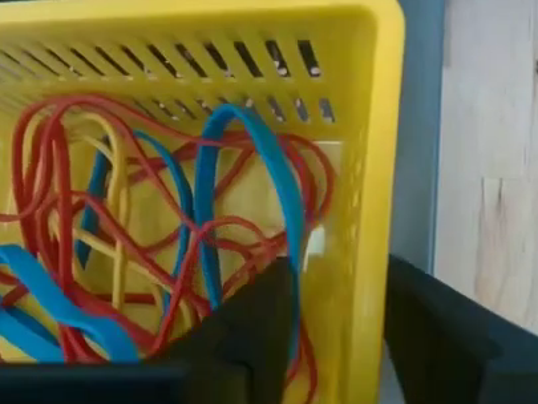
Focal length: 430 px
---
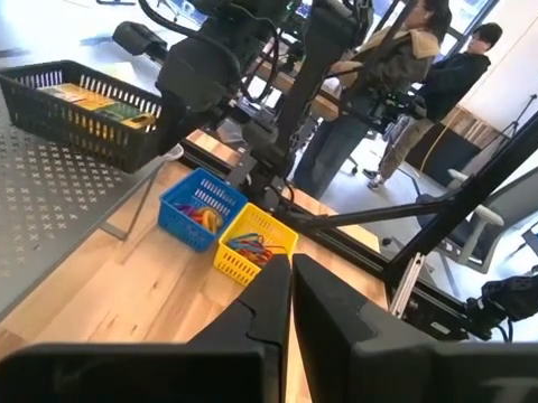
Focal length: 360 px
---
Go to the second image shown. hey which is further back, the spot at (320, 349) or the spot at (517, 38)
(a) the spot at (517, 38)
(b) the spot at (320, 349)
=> a
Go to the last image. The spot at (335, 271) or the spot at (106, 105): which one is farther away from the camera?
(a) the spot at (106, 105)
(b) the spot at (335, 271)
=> b
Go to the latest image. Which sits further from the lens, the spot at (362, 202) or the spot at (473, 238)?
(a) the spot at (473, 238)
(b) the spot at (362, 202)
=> b
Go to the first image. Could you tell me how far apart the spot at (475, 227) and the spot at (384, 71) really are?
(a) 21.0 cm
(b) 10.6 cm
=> a
